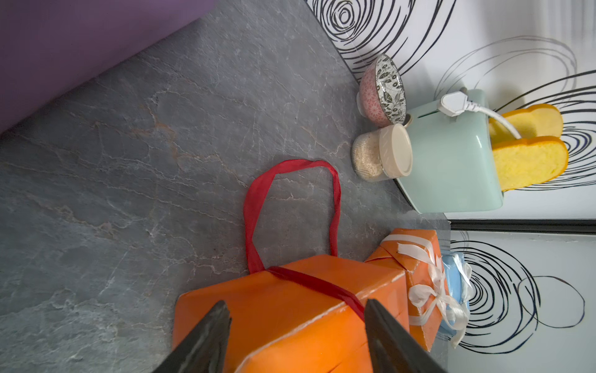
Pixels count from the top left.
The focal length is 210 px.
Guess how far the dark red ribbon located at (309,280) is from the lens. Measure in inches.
Approximately 6.8 in
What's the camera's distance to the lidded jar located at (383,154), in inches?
Approximately 12.3 in
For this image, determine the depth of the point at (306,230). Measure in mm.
Approximately 276 mm
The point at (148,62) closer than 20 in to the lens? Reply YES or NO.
YES
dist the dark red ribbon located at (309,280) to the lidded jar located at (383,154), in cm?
Approximately 21.9 cm
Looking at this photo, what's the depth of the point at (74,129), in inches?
Approximately 5.6 in
